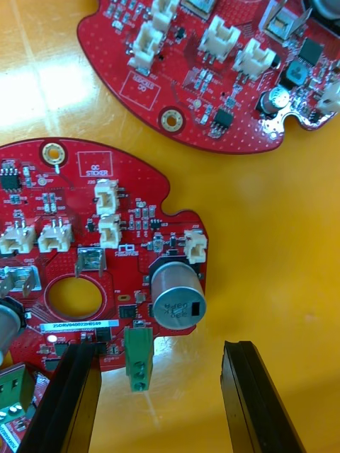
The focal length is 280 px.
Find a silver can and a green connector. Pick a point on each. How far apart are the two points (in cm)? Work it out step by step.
Silver can: pixel (177, 297), depth ≈ 8.0 cm
Green connector: pixel (139, 357), depth ≈ 9.7 cm
Difference in the image plane ≈ 2.9 cm
Depth difference = 9.7 − 8.0 = 1.7 cm
Total distance = √(difference in the image plane² + depth difference²) = √(2.9² + 1.7²) = 3.4 cm
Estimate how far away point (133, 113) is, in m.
0.077
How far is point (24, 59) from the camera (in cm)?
8.4
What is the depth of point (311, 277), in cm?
11.1
